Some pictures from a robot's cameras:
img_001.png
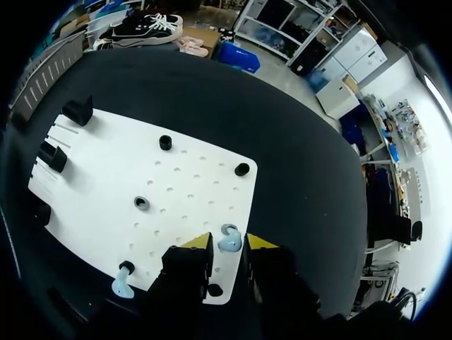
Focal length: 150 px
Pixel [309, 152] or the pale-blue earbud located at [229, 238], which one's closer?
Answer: the pale-blue earbud located at [229, 238]
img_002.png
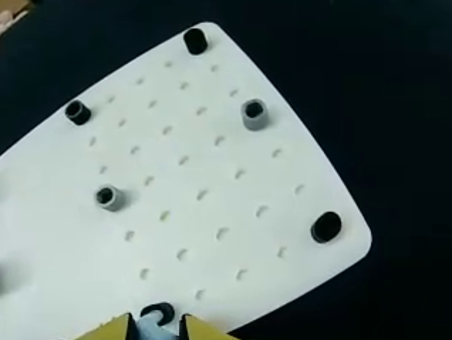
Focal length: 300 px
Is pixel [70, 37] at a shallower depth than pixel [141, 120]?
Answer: nope
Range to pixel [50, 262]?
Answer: around 5.3 inches
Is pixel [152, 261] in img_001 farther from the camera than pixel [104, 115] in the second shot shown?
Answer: nope
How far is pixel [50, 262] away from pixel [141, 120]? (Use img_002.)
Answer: around 3.6 inches
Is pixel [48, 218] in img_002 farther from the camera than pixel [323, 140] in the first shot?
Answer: nope
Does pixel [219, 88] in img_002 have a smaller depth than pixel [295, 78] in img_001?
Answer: yep
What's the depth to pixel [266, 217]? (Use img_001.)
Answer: around 6.2 inches
